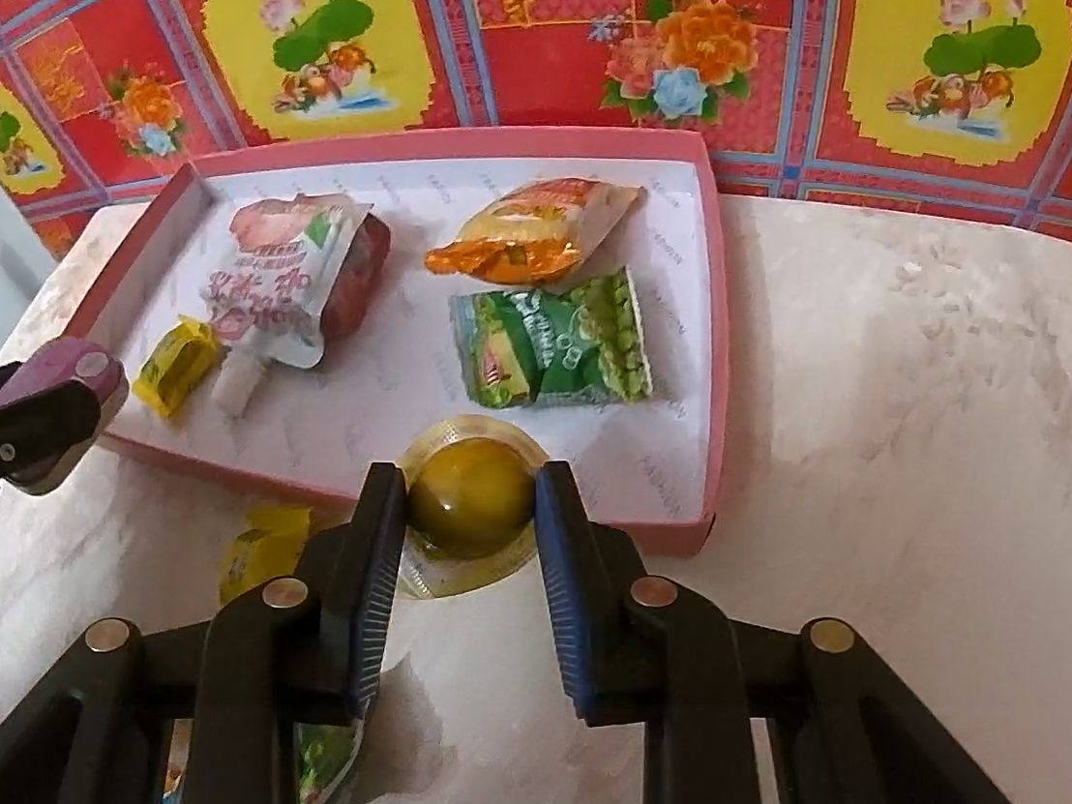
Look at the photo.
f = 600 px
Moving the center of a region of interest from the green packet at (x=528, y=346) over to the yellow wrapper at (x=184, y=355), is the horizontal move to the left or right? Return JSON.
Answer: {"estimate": "left"}
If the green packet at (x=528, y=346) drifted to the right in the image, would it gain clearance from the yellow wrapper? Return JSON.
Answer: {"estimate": "yes"}
